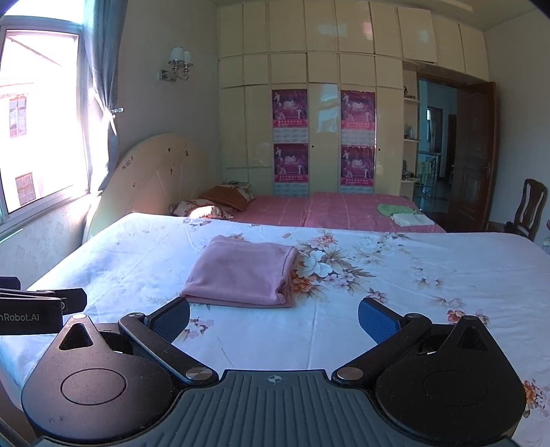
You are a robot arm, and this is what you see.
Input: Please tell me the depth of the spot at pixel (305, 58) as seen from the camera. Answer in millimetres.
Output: 2310 millimetres or so.
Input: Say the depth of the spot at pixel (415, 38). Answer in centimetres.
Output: 195.6 centimetres.
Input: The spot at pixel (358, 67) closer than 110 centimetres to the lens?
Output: No
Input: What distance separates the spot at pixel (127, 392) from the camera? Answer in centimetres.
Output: Around 4.4 centimetres.
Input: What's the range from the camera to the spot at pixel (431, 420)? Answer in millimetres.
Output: Looks like 35 millimetres.
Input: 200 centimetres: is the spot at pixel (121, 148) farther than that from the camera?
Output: No
